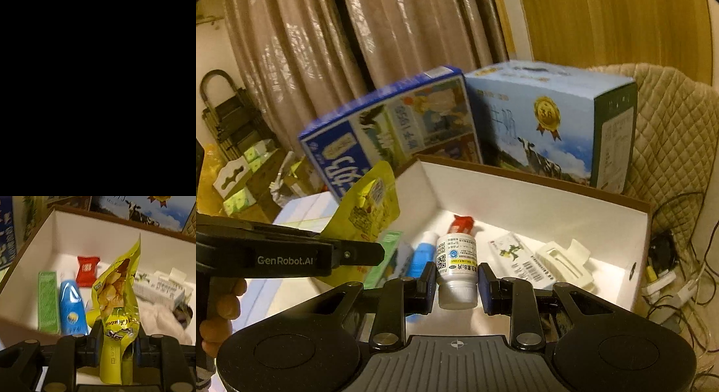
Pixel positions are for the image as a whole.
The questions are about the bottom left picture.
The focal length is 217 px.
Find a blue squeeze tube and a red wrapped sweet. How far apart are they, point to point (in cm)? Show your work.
Blue squeeze tube: at (72, 310), depth ≈ 34.7 cm
Red wrapped sweet: at (89, 271), depth ≈ 40.4 cm
Difference in the image plane ≈ 6.8 cm
Depth difference = 40.4 − 34.7 = 5.7 cm
Distance = √(difference in the image plane² + depth difference²) = √(6.8² + 5.7²) = 8.9 cm
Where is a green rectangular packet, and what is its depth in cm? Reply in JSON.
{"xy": [48, 301], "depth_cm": 30.0}
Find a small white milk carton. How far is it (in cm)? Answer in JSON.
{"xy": [159, 290], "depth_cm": 36.6}
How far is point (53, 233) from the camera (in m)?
0.410
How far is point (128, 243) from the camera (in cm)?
41.5
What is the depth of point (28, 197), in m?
0.328
